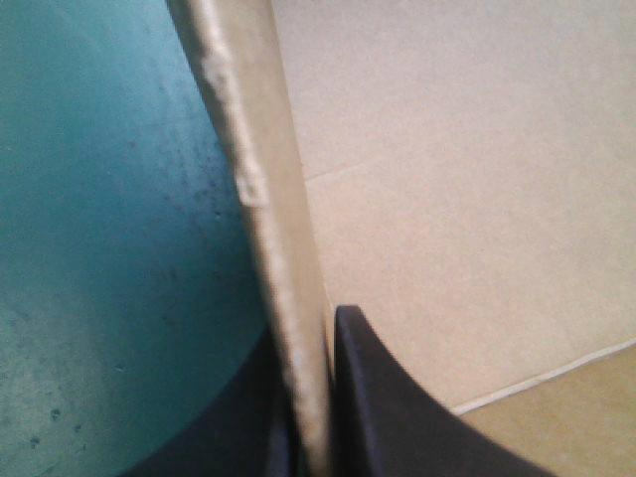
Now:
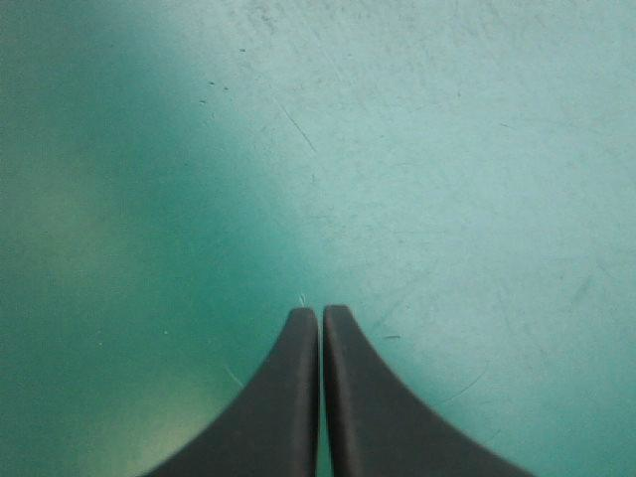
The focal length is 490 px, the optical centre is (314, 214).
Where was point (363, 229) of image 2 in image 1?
out of view
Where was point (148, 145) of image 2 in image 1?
out of view
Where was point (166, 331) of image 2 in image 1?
out of view
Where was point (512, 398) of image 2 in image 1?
out of view
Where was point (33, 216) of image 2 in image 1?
out of view
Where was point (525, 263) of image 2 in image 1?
out of view
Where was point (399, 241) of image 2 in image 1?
out of view
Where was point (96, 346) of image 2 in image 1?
out of view
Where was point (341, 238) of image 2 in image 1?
out of view
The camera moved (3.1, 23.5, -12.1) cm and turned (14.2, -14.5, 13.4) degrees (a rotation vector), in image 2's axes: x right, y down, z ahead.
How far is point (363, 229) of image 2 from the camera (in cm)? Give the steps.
Match in image 1: out of view, so can't triangulate
Depth ≈ 27.7 cm
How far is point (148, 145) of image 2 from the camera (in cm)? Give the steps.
Match in image 1: out of view, so can't triangulate
Depth ≈ 31.1 cm
